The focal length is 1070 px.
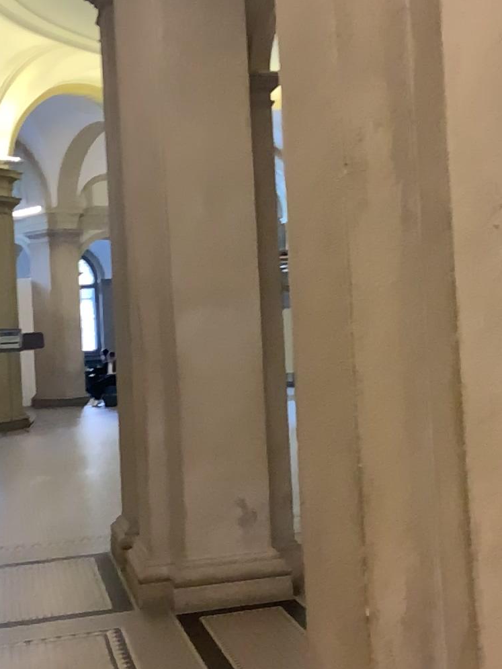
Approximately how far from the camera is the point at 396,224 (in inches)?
98.7

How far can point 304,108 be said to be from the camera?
2.62m

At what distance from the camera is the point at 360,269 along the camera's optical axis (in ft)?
8.37

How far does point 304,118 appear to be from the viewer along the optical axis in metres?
2.62

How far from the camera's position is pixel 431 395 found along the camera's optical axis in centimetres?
244

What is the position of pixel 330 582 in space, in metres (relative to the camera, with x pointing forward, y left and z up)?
(2.75, -0.20, -0.63)

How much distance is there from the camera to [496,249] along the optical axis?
2.36m

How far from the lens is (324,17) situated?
2523 millimetres

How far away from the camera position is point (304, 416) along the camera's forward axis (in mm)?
2795

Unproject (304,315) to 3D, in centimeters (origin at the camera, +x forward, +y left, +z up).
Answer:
(270, -14, 5)

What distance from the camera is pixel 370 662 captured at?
255 cm
